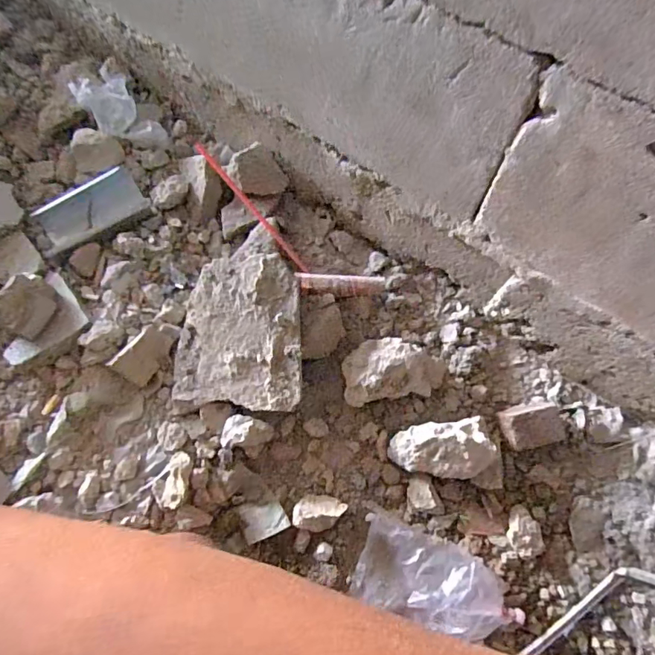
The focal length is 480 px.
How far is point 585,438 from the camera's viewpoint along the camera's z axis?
1.930 feet

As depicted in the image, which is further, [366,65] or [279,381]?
[279,381]

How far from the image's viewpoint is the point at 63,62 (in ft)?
2.26

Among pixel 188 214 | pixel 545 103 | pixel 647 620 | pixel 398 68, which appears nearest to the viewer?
pixel 545 103

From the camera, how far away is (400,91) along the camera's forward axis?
440 millimetres

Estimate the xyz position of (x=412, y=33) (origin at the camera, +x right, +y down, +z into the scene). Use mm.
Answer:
(68, -235, 387)

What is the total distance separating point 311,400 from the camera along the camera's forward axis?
598 mm

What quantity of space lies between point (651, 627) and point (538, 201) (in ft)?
1.53

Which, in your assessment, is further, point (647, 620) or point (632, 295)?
point (647, 620)

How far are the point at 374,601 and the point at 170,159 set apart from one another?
0.64m

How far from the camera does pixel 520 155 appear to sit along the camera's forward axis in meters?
0.41

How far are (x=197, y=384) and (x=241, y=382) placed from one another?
0.05 metres

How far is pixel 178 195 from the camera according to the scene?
66.8cm

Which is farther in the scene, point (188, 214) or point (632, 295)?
point (188, 214)

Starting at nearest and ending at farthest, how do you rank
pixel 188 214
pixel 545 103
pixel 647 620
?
pixel 545 103, pixel 647 620, pixel 188 214

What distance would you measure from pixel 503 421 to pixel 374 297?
0.727ft

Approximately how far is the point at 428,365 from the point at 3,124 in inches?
25.98

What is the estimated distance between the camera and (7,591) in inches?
4.85

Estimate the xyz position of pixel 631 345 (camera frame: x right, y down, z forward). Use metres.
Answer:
(0.313, 0.019, 0.497)

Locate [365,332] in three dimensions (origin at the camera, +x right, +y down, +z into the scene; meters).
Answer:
(0.049, 0.006, 0.633)

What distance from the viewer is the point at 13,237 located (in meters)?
0.64

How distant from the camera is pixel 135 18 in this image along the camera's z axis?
0.60 metres

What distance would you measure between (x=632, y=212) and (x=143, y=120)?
2.069 feet
